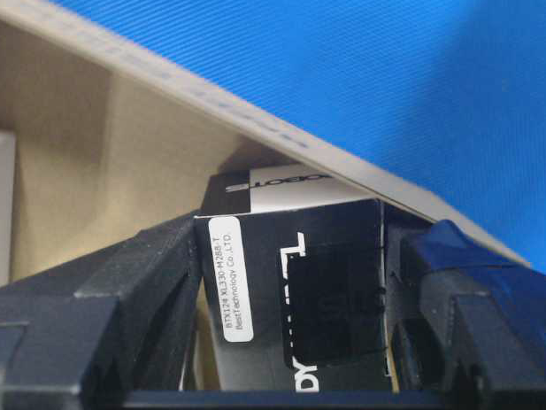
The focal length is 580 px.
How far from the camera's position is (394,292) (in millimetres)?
131

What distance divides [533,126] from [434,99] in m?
0.04

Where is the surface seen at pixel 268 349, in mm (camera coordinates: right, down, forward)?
(-1, 35, 138)

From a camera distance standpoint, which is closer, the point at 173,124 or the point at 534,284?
the point at 534,284

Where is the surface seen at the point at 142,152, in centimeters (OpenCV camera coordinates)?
(-4.4, -1.7, 19.3)

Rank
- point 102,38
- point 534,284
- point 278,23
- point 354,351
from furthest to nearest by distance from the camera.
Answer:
point 278,23 > point 102,38 > point 354,351 > point 534,284

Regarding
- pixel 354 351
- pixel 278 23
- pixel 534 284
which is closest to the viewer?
pixel 534 284

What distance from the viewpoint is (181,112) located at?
19.1 cm

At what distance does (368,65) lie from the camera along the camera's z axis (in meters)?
0.19

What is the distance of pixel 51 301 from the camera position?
8.7 cm

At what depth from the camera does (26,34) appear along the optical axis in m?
0.18

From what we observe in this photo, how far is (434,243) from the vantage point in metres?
0.12

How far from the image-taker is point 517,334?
0.08 meters

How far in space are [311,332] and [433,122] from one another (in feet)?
0.33

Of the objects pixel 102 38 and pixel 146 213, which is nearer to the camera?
pixel 102 38

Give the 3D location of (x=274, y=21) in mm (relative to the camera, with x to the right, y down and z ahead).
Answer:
(1, -59, 186)

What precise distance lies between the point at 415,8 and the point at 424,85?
0.083 feet

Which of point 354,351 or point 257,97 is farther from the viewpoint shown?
point 257,97

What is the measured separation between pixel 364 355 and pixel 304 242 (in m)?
0.03

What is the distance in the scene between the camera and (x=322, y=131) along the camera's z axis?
19.7cm

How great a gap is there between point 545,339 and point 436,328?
26 millimetres

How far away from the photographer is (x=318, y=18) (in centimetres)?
18.7
